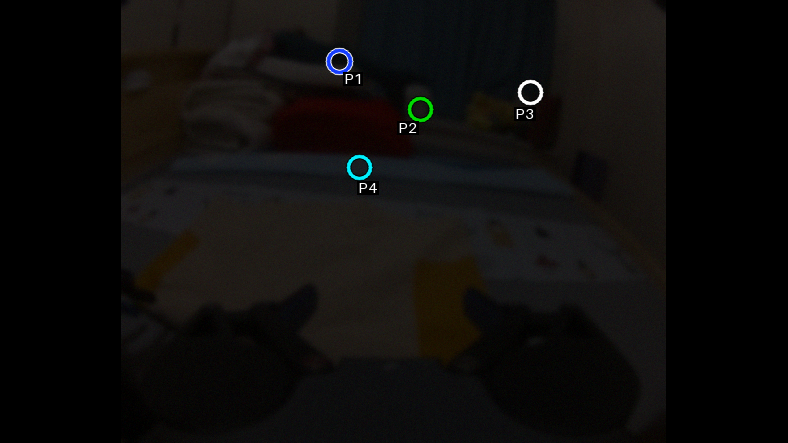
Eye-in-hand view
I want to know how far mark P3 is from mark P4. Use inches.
70.7

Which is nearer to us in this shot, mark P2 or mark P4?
mark P4

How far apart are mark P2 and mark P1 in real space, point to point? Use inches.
22.8

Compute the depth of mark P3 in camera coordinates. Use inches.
67.4

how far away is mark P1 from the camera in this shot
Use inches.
37.5

